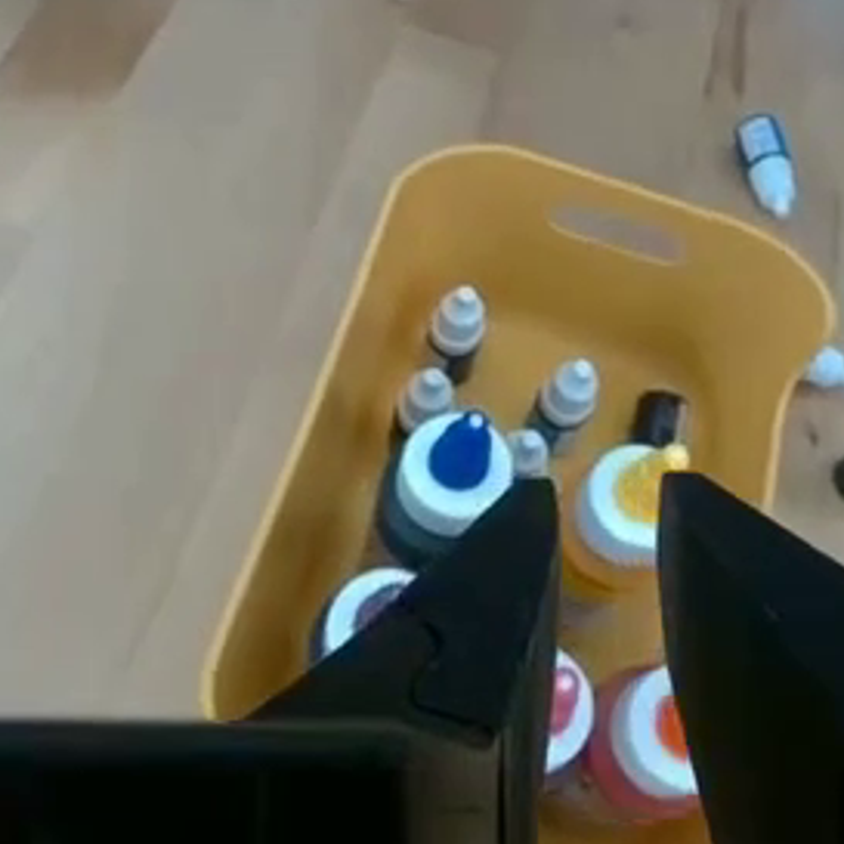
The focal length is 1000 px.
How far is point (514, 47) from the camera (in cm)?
45.6
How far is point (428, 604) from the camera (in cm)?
7.3
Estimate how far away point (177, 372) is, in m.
0.35
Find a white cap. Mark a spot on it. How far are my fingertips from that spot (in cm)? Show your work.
Where the fingertips would meet: at (590, 522), depth ≈ 11.0 cm
White cap: at (644, 728), depth ≈ 22.3 cm
Ahead = object depth - fingertip depth = 22.3 - 11.0 = 11.3 cm
Right of the fingertips ≈ 2.3 cm
Down from the fingertips ≈ 6.6 cm
Straight-line distance = sqrt(ahead^2 + right^2 + down^2) = sqrt(11.3^2 + 2.3^2 + 6.6^2) = 13.3 cm
